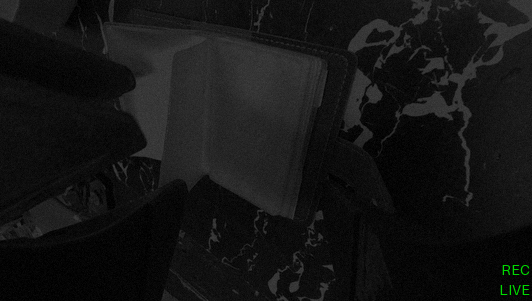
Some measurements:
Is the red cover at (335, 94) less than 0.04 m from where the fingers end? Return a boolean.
False
